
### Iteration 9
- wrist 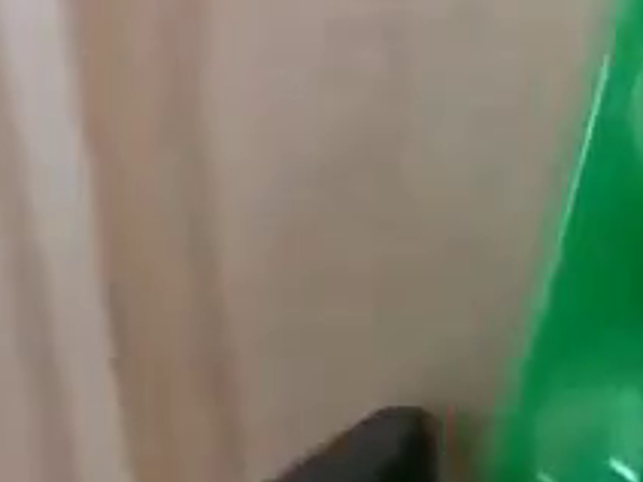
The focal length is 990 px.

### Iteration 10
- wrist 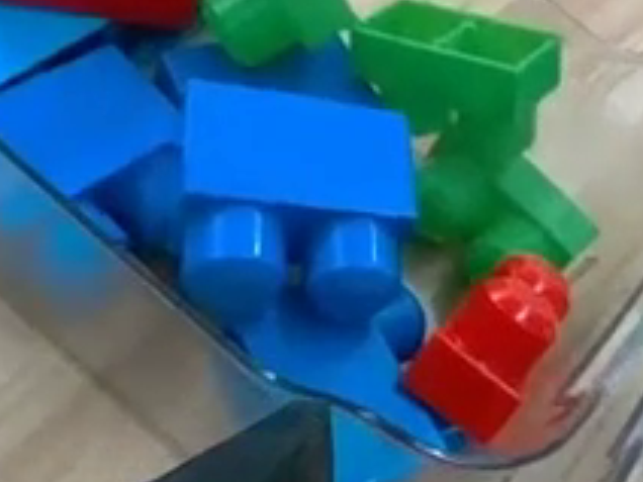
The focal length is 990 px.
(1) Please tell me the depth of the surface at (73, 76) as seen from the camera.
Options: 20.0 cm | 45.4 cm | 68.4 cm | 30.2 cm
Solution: 30.2 cm
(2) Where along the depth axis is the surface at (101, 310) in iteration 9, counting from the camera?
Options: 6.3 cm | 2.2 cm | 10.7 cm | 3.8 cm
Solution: 10.7 cm
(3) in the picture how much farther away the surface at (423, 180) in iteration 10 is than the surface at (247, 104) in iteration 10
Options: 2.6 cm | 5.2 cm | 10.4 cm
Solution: 5.2 cm
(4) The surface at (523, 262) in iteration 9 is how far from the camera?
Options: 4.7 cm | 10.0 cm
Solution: 10.0 cm
